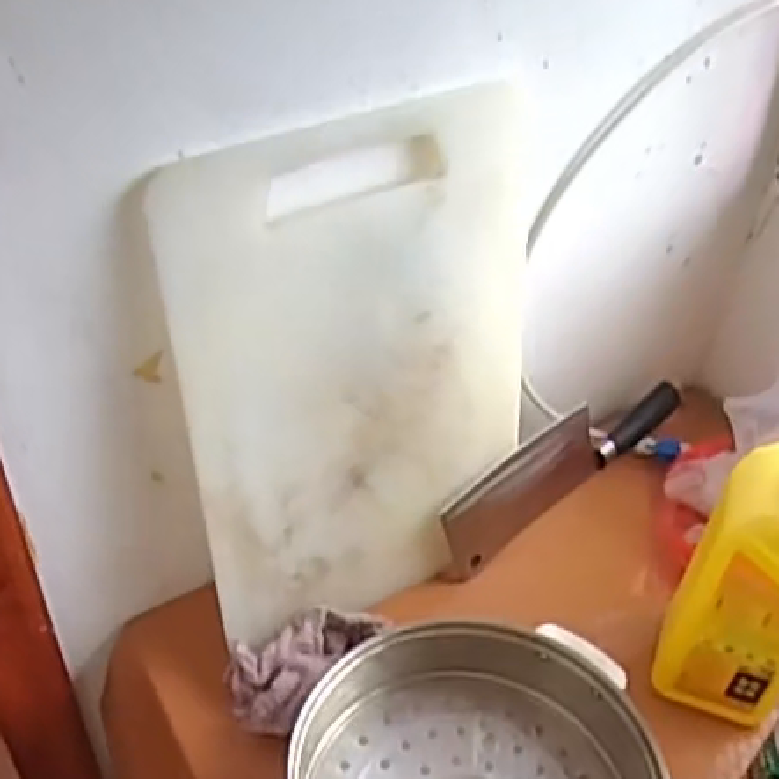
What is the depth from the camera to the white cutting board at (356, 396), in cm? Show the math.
Edges: (342, 117), (338, 610)
True span across the line of sight ≈ 33.9 cm
Span in pixels = √((342 − 338)² + (610 − 117)²) = 493 px
Focal length ≈ 1040 px
Depth = focal length × true span / span in pixels = 1040 × 33.9 / 493 = 71.5 cm
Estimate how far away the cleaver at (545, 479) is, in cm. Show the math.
Edges: (447, 564), (674, 384)
True span across the line of sight ≈ 24.3 cm
Span in pixels = √((674 − 447)² + (564 − 384)²) = 290 px
Depth = focal length × true span / span in pixels = 1040 × 24.3 / 290 = 87.1 cm
